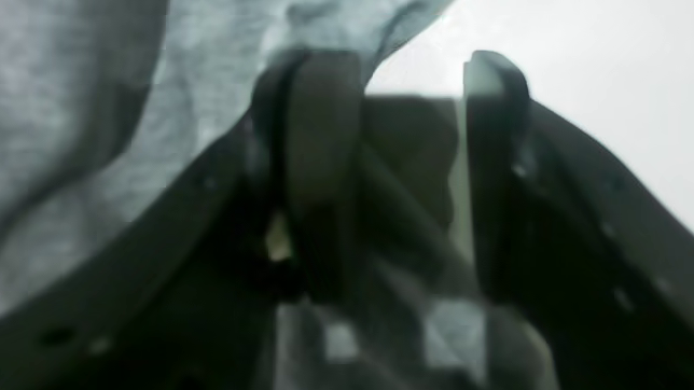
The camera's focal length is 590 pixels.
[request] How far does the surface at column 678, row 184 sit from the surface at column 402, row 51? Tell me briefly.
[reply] Roughly 6.7 centimetres.
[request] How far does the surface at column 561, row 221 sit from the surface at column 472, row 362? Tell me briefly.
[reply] Roughly 5.5 centimetres.
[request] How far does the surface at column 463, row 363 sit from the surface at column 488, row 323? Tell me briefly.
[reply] Roughly 0.9 centimetres.
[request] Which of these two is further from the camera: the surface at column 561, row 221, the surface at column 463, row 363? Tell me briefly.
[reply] My answer is the surface at column 463, row 363.
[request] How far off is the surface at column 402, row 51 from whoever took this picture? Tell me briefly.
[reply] 11.7 centimetres.
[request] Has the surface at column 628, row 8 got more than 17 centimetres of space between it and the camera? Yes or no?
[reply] No.
